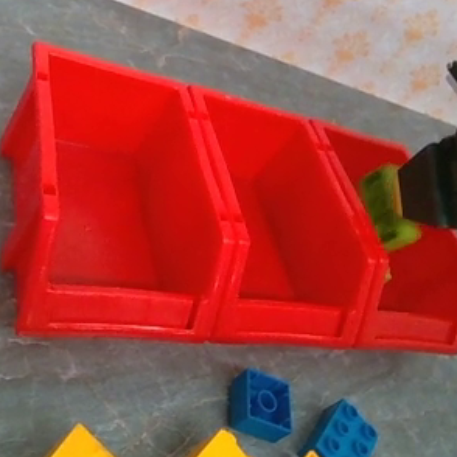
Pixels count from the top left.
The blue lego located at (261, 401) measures 3.9 centimetres across.
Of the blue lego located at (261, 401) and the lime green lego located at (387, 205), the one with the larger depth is the lime green lego.
